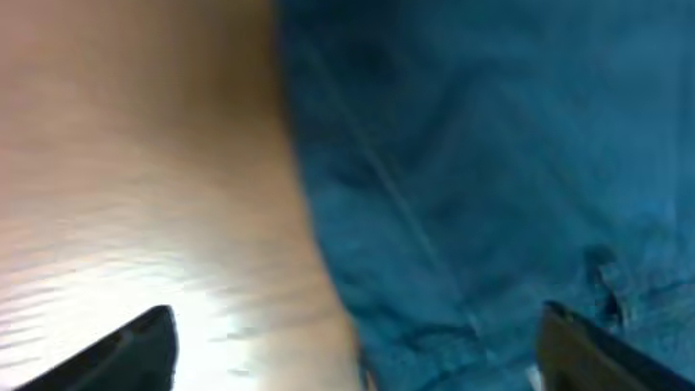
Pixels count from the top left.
tool tip to the thicker waistband @ (668, 310) along axis: 0.12 metres
the thicker waistband @ (668, 310) left/right of gripper: Right
